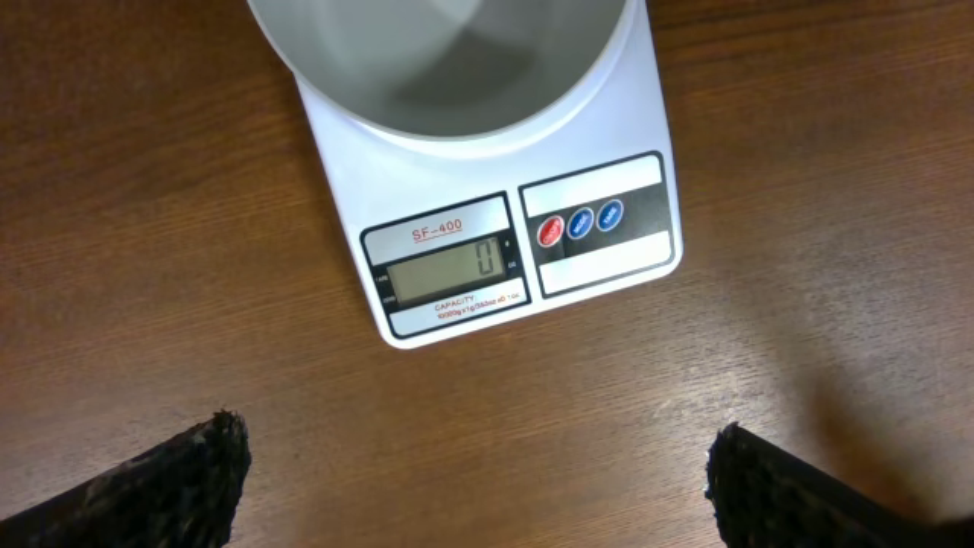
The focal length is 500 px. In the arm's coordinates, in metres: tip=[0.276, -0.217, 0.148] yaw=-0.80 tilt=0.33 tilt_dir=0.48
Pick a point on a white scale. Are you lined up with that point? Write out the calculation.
White scale: at (611, 282)
Where the gripper would land: (456, 304)
Offset right in the image ≈ 0.075 m
Offset up in the image ≈ 0.010 m
Image right, in the arm's axes = (cos(yaw), sin(yaw)) = (cos(-0.80), sin(-0.80)) = (0.697, -0.717)
Image up, in the arm's axes = (-sin(yaw), cos(yaw)) = (0.717, 0.697)
Move = offset right · image right + offset up · image up = 0.075 · (0.697, -0.717) + 0.010 · (0.717, 0.697) = (0.059, -0.047) m
Goal = tip + move = (0.276, -0.217) + (0.059, -0.047) = (0.335, -0.264) m
Length of the move = √(0.059² + (-0.047)²) = 0.075 m
Lined up (within 0.02 m)? 0.075 ≥ 0.02, so no
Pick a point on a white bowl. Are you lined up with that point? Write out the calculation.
White bowl: at (442, 61)
Where the gripper would land: (456, 304)
Offset right in the image ≈ -0.006 m
Offset up in the image ≈ 0.101 m
Image right, in the arm's axes = (cos(yaw), sin(yaw)) = (cos(-0.80), sin(-0.80)) = (0.697, -0.717)
Image up, in the arm's axes = (-sin(yaw), cos(yaw)) = (0.717, 0.697)
Move = offset right · image right + offset up · image up = -0.006 · (0.697, -0.717) + 0.101 · (0.717, 0.697) = (0.068, 0.075) m
Goal = tip + move = (0.276, -0.217) + (0.068, 0.075) = (0.344, -0.142) m
Length of the move = √(0.068² + 0.075²) = 0.101 m
Lined up (within 0.02 m)? 0.101 ≥ 0.02, so no
